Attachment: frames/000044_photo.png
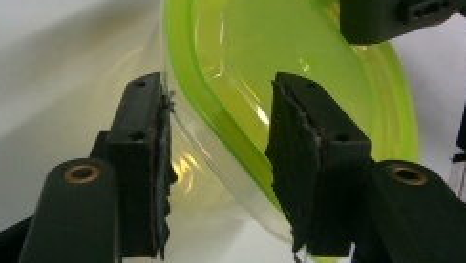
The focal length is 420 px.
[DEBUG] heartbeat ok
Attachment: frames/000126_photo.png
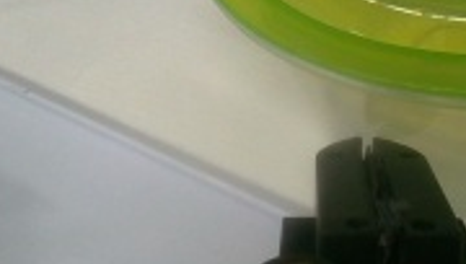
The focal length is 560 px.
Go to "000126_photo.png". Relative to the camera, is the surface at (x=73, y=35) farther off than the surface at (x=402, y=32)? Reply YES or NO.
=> YES
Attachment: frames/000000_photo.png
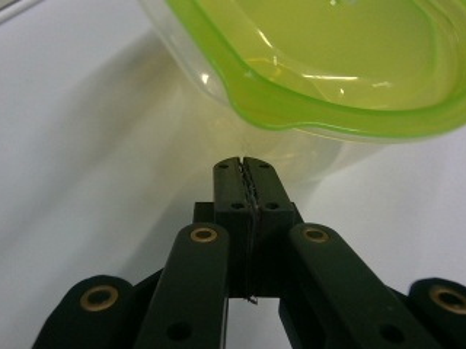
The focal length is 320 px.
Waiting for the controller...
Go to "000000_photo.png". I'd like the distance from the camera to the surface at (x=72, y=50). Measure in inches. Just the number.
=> 5.6
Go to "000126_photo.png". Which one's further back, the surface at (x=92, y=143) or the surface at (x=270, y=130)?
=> surface at (x=92, y=143)
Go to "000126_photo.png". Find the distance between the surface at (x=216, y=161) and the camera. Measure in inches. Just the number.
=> 6.1
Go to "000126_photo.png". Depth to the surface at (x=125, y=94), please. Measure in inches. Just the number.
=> 7.1
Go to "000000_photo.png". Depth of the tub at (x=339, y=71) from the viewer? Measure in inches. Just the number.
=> 6.8
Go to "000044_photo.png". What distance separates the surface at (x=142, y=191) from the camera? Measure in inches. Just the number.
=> 3.0
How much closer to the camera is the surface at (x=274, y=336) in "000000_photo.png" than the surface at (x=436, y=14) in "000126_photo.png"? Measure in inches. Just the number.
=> 2.3
